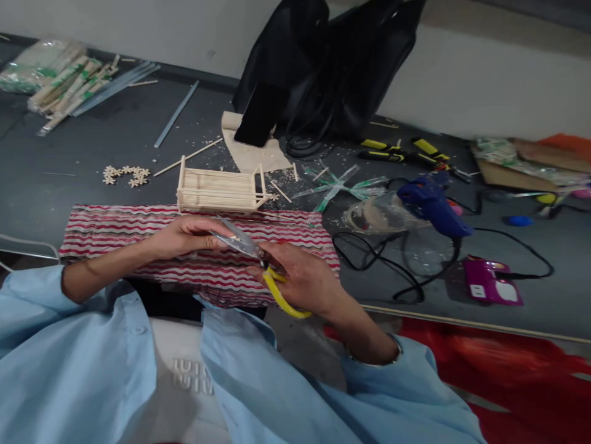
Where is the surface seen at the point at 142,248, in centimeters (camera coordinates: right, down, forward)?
(-18.6, 4.6, 19.8)

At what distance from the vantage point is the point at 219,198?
0.991ft

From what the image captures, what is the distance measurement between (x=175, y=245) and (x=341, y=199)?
376mm

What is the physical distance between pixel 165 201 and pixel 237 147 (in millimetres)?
224

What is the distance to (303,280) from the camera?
0.250 metres

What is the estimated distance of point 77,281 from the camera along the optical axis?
159 mm

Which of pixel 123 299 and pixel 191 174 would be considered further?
pixel 191 174

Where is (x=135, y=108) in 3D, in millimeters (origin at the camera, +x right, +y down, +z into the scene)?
(-326, -333, 323)

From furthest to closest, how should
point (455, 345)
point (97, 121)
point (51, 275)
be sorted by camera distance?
point (455, 345) → point (97, 121) → point (51, 275)

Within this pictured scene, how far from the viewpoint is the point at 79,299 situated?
166 mm

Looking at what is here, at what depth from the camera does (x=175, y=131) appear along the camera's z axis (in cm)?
35.1

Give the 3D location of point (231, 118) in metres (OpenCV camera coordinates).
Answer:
(-0.128, -0.294, 0.401)

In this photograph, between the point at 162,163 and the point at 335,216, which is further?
the point at 335,216

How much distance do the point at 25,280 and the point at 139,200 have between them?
0.690 ft

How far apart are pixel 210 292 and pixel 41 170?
1.344 feet

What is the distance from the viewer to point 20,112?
0.192m

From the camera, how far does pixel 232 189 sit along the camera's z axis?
32.2 centimetres

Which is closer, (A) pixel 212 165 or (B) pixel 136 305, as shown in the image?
(B) pixel 136 305

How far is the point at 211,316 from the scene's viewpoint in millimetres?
245

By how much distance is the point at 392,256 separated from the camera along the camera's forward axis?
1.623 feet

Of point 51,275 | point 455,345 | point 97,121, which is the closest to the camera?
point 51,275

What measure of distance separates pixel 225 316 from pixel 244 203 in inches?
9.01

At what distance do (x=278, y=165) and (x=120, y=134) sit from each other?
34.0 centimetres
